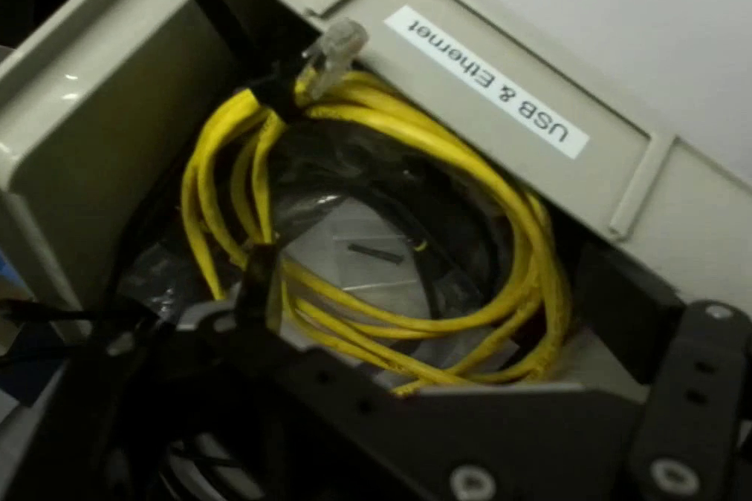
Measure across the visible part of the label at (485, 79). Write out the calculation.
True size: about 7.0 cm
Endpoints: (393, 12), (582, 149)
Size in the image = sqrt((582 - 393)^2 + (149 - 12)^2) = 233 px
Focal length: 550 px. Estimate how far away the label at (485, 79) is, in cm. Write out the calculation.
Depth = focal length * true size / size in the image = 550 * 7.0 / 233 = 16.5 cm
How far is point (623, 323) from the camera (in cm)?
13.8
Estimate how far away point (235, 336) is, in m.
0.108
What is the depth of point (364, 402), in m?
0.083
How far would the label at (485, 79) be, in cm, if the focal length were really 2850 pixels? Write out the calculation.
Depth = focal length * true size / size in the image = 2850 * 7.0 / 233 = 85.6 cm
